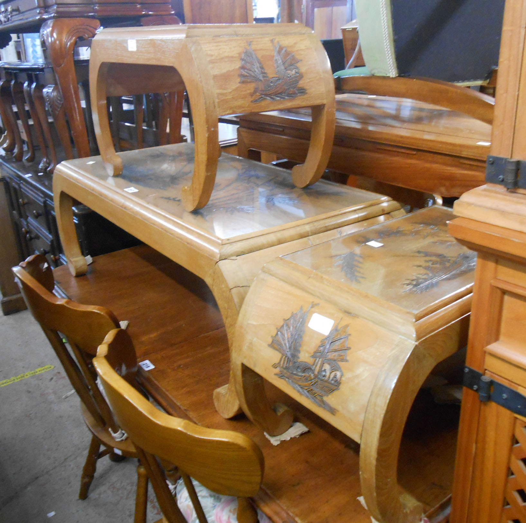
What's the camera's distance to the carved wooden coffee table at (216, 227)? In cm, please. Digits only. 166.5
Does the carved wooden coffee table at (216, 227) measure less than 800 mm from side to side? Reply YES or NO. YES.
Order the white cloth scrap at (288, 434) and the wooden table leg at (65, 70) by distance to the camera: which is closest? white cloth scrap
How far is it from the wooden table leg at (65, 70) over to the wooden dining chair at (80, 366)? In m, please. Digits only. 1.302
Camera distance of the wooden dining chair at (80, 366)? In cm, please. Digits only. 172.3
